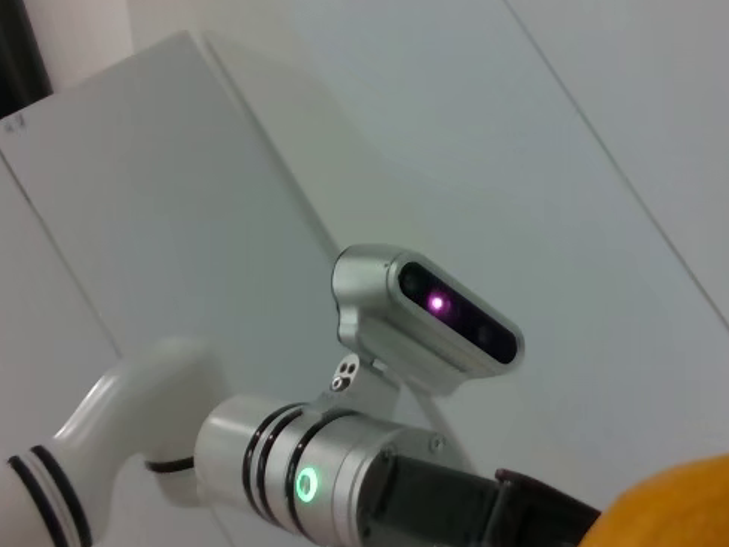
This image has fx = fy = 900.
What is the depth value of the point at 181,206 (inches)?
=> ~63.3 inches
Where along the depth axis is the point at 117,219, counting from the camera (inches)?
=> ~63.0 inches
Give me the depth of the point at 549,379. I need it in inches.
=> ~37.8 inches
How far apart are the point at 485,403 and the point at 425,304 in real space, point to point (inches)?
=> ~31.0 inches
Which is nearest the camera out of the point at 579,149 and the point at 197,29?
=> The point at 579,149
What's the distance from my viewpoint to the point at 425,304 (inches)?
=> ~16.0 inches
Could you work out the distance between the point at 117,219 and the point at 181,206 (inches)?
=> ~4.4 inches
